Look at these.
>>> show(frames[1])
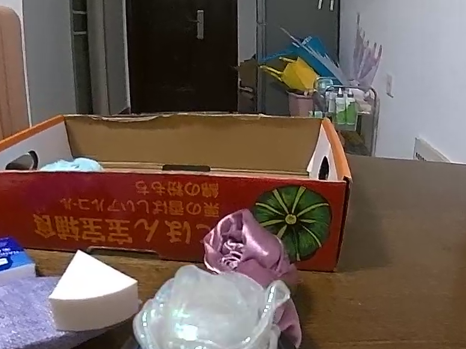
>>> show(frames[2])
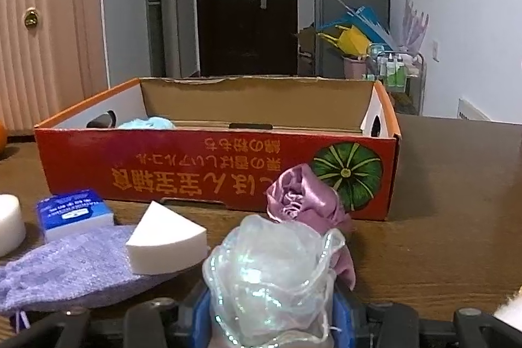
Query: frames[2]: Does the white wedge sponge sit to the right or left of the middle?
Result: Left.
